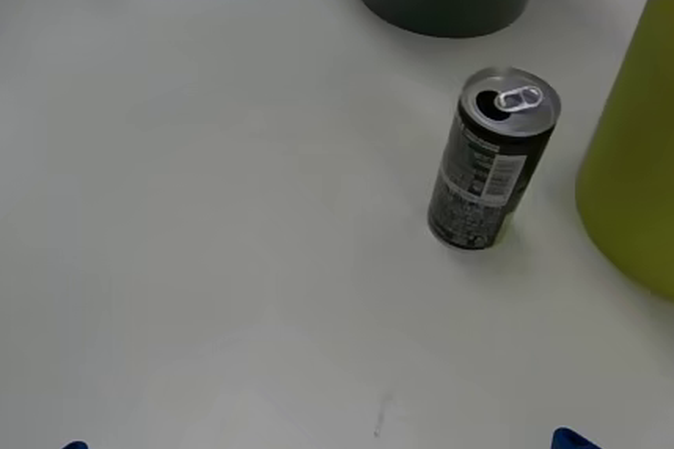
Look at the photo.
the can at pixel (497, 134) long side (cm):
11
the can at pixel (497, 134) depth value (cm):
31
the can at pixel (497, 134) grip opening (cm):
5
